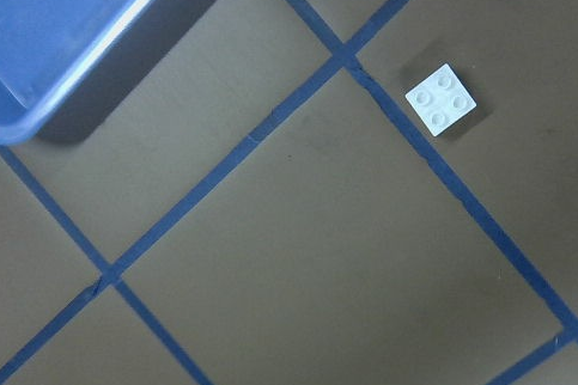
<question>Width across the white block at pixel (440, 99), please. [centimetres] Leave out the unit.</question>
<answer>3.1</answer>
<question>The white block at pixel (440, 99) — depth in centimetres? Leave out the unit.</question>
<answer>33.9</answer>
